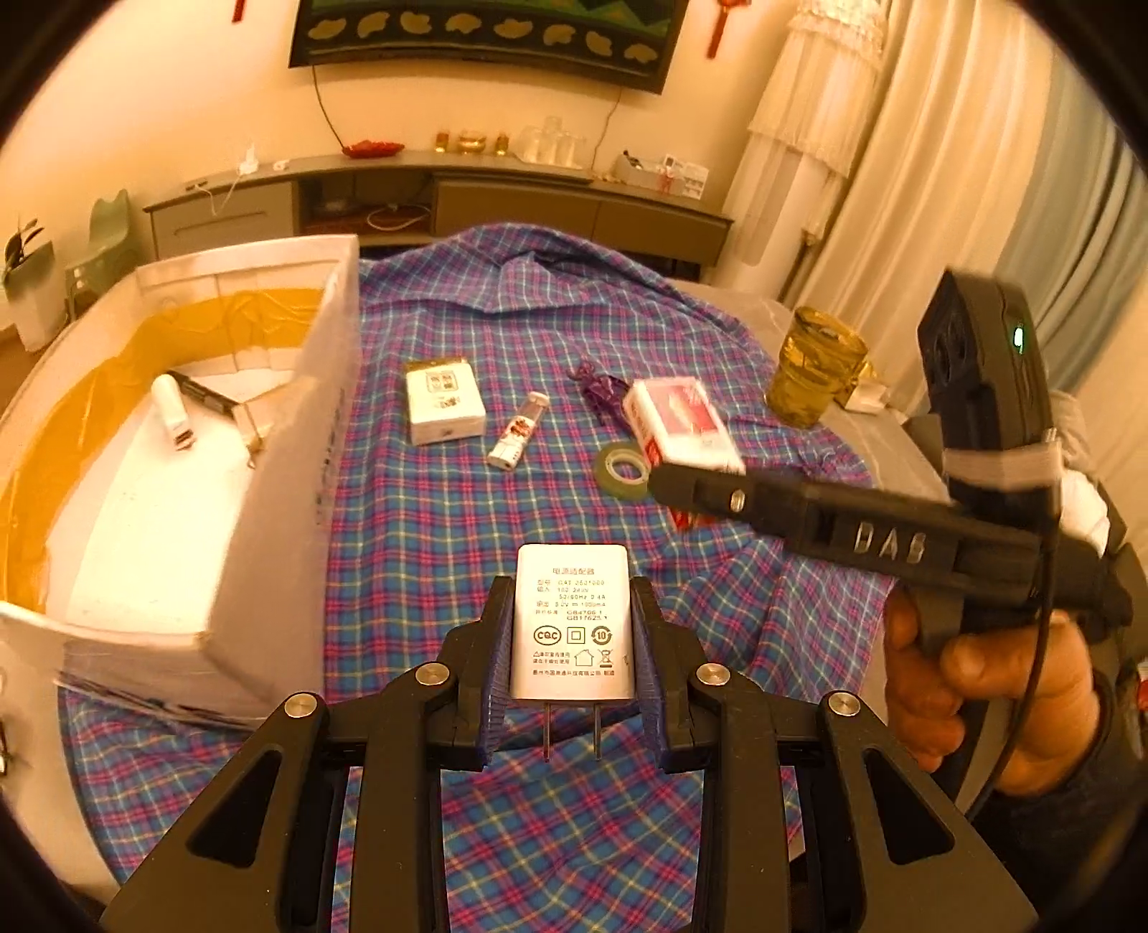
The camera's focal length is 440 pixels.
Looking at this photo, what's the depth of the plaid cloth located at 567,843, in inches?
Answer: ~6.1 inches
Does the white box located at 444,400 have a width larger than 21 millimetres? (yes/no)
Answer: yes
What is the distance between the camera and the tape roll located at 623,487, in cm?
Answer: ~30.3 centimetres
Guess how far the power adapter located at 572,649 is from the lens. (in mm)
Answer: ~100 millimetres
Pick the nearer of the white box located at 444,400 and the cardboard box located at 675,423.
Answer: the cardboard box
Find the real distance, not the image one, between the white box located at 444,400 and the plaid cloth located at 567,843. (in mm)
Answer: ~283 millimetres
